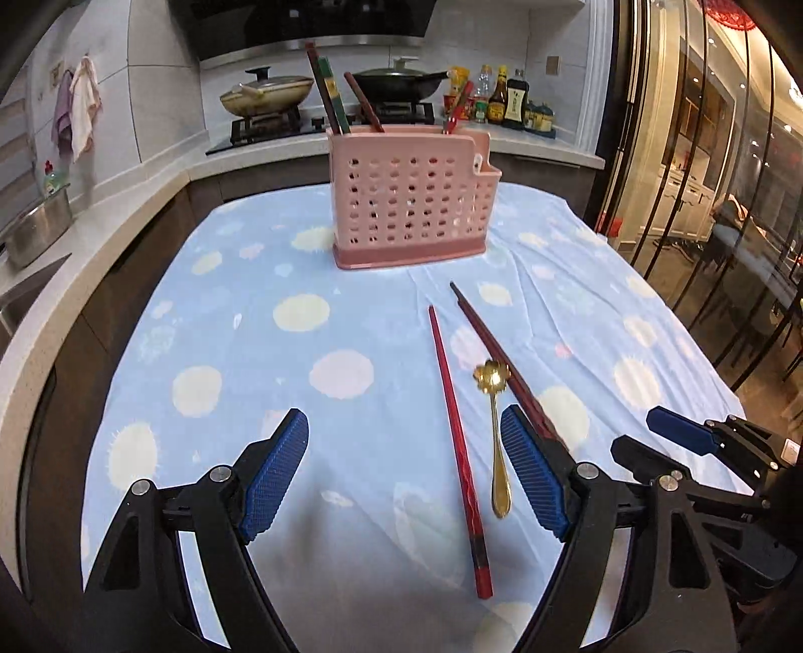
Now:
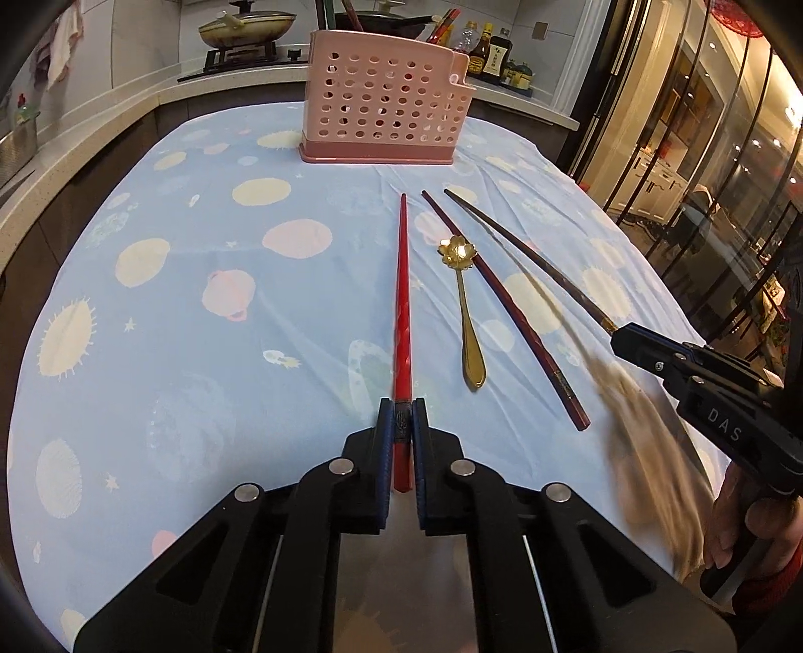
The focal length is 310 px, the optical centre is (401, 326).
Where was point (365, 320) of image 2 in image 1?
[407, 461]
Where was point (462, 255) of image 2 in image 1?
[496, 381]
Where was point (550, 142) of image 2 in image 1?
[579, 185]
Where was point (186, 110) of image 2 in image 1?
[217, 185]
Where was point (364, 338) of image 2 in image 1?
[406, 480]
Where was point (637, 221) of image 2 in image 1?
[672, 243]
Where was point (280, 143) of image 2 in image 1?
[314, 245]
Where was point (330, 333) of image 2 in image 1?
[378, 475]
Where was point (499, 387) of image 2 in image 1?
[521, 511]
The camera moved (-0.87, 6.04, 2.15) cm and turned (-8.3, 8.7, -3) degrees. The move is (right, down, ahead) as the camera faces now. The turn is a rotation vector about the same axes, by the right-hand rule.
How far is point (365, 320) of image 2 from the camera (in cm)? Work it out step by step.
Match in image 1: (407, 461)
Lens distortion: too large to triangulate
Depth ≈ 16.8 cm
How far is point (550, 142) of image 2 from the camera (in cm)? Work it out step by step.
Match in image 1: (579, 185)
Lens distortion: too large to triangulate
Depth ≈ 87.5 cm
